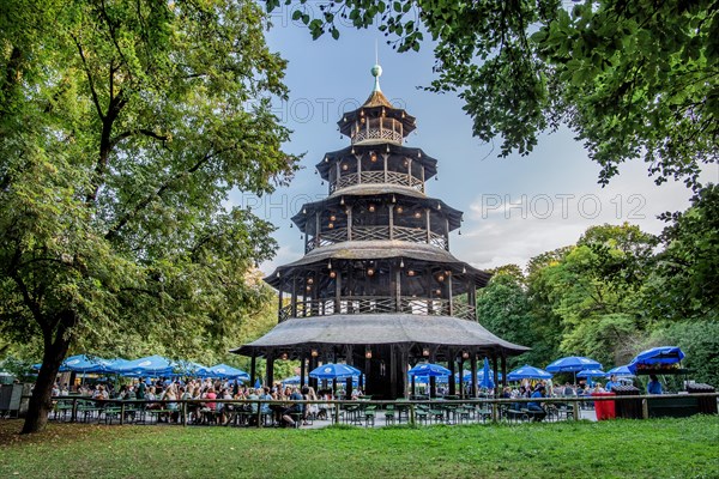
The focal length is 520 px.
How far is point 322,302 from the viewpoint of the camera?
30.0 meters

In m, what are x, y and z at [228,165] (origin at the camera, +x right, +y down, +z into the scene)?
(-3.84, -2.15, 15.17)

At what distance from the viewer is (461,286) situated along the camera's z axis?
34.9 m

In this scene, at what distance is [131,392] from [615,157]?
22096 mm

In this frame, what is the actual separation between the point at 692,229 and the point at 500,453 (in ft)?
18.9

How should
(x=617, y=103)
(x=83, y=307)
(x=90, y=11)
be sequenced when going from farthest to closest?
(x=83, y=307) → (x=90, y=11) → (x=617, y=103)

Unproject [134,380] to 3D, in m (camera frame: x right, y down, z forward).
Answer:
(-19.40, 12.16, 44.81)

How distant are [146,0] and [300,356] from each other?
24258 millimetres

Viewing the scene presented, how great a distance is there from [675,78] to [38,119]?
13232mm

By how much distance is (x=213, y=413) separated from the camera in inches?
734

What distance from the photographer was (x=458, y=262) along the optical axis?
28.6 metres

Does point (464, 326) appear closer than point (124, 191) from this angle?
No

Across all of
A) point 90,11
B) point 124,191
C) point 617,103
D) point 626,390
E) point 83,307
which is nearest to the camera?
point 617,103

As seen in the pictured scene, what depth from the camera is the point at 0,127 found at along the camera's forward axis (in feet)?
37.7

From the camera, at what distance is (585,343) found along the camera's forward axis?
40.7m

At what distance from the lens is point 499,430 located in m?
14.4

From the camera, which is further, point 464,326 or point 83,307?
point 464,326

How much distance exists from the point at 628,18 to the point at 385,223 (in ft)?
94.3

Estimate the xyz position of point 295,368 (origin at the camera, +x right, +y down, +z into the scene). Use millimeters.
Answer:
(-7698, 15467, 62312)

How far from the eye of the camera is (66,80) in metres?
15.0

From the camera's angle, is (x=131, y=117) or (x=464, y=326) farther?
(x=464, y=326)

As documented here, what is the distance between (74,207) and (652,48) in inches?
413

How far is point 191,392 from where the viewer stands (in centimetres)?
2220
